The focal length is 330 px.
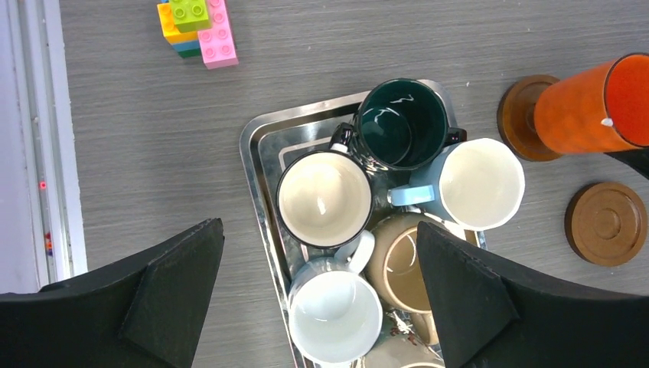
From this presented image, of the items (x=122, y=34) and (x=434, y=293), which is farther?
(x=122, y=34)

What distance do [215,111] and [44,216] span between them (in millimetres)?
237

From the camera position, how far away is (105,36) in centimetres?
36.7

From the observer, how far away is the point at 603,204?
42.5cm

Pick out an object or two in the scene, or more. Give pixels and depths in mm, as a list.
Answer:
- silver tray [256,146]: 382 mm

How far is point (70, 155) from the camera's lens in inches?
14.30

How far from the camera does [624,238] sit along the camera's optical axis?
1.403ft

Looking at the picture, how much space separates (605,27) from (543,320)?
0.550 meters

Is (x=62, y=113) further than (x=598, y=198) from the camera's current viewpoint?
No

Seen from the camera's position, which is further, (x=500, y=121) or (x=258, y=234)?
(x=500, y=121)

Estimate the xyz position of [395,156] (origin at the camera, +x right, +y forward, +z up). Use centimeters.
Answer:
(8.5, 39.4, 3.5)

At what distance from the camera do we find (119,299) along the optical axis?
74mm

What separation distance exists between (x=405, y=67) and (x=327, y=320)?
1.047 feet

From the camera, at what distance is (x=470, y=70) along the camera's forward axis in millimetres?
414

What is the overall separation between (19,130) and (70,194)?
0.091 meters

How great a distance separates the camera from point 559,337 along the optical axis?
0.196ft

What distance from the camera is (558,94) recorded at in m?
0.347

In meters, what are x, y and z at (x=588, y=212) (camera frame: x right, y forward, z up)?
(0.342, 0.422, -0.034)
